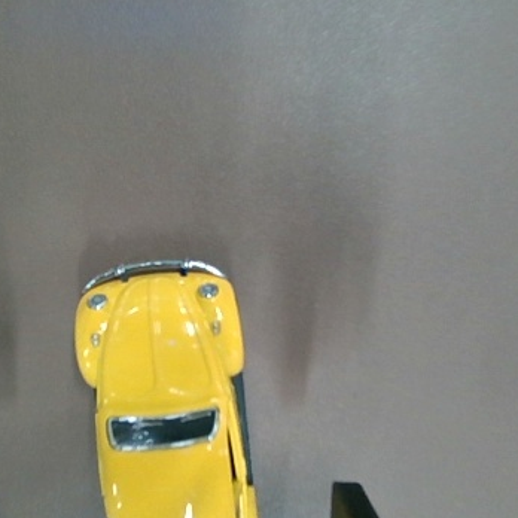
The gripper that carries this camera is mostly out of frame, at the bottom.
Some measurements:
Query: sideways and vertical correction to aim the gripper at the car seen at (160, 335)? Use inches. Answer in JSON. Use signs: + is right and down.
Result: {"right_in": -0.1, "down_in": -1.8}
